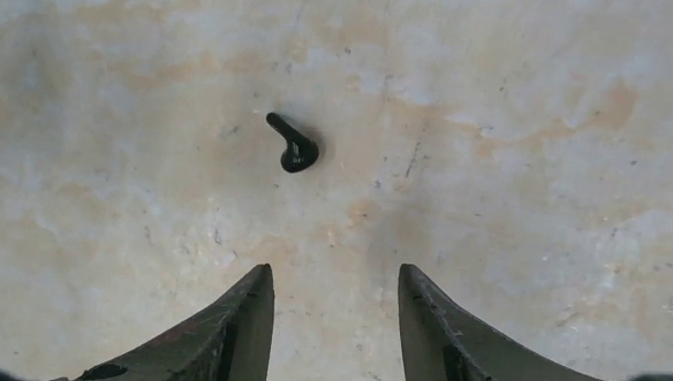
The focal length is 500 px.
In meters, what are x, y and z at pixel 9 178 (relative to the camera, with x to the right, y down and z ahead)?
(-0.179, -0.006, 0.276)

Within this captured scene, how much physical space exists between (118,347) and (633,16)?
0.29m

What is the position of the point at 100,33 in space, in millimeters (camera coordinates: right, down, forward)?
(-119, -79, 255)

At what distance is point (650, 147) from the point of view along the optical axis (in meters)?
0.19

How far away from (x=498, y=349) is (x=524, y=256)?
13.4cm

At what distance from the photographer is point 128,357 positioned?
3.22 inches

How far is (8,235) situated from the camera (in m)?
0.28

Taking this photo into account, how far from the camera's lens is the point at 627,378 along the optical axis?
0.652 feet

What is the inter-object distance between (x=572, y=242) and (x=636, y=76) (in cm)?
7.0

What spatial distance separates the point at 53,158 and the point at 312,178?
0.476 feet

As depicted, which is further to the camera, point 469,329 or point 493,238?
point 493,238

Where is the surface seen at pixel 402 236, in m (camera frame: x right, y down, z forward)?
(0.030, 0.021, 0.220)

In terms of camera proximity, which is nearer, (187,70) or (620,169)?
(620,169)

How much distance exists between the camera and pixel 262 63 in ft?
0.77

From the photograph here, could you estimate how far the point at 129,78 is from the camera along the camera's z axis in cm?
25.3

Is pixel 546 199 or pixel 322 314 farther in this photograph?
pixel 322 314

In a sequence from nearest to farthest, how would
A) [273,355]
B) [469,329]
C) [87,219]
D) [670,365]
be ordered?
[469,329] → [670,365] → [273,355] → [87,219]

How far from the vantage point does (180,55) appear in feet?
0.80

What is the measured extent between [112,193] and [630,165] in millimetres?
242

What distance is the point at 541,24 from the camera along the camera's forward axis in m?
0.20

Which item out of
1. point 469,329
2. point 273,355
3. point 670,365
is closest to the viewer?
point 469,329

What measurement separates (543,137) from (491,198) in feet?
0.11

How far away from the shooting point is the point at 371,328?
227 millimetres
